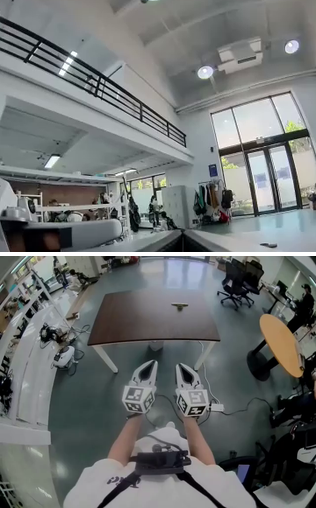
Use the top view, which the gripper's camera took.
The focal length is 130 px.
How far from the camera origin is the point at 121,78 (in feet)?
13.025

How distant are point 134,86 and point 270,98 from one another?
5.250 meters

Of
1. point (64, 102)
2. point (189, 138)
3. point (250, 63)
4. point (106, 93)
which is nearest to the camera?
point (64, 102)

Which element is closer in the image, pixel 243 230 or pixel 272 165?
pixel 243 230

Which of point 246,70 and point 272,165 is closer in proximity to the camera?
point 272,165

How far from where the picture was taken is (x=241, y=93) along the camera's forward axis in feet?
16.404

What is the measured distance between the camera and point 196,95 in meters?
6.096

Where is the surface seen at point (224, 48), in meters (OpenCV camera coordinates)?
(2.010, -2.668, 3.981)

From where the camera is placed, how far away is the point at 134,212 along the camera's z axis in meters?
5.072

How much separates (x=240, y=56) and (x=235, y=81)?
1.660 metres

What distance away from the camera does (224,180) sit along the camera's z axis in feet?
13.808

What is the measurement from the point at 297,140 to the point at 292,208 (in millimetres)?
2515

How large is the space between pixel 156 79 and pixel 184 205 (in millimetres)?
4871

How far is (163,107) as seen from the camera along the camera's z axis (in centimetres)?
531.8

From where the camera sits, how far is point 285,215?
2.229 metres

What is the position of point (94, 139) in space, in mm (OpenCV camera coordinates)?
(-1545, 271, 3180)

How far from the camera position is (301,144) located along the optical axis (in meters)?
3.136

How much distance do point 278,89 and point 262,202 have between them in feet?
14.815

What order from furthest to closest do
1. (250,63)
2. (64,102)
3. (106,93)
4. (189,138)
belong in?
(189,138), (250,63), (106,93), (64,102)

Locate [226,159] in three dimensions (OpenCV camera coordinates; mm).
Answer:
(2608, 1210, 4558)

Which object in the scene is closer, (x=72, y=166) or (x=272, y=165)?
(x=272, y=165)

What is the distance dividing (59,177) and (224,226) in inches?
172.58

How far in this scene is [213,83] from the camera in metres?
5.137
